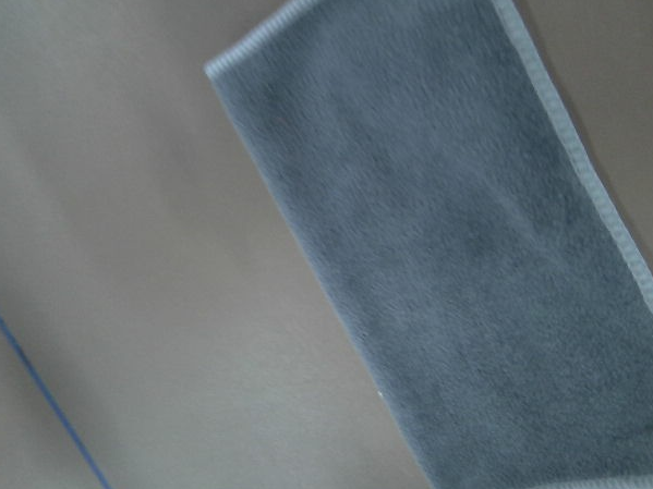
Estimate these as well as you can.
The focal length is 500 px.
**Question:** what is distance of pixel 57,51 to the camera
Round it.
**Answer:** It's roughly 27 centimeters from the lens.

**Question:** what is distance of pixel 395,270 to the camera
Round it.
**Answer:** It's roughly 24 centimeters from the lens.

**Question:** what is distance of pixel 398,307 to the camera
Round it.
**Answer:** It's roughly 25 centimeters from the lens.

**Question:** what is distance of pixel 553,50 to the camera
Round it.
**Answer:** It's roughly 18 centimeters from the lens.

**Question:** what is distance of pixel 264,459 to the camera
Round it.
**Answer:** It's roughly 33 centimeters from the lens.

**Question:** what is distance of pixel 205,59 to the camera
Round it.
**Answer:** It's roughly 23 centimeters from the lens.

